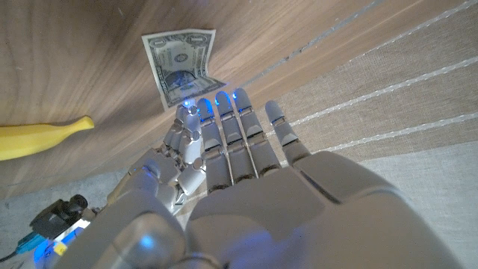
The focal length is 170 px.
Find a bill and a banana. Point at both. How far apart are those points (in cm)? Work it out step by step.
Bill: at (181, 63), depth ≈ 18.9 cm
Banana: at (45, 138), depth ≈ 20.1 cm
Offset in the image plane ≈ 18.5 cm
Depth offset = 20.1 − 18.9 = 1.2 cm
Total distance = √(offset in the image plane² + depth offset²) = √(18.5² + 1.2²) = 18.5 cm
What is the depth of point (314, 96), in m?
0.52
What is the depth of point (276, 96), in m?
0.55
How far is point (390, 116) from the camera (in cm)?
44.3
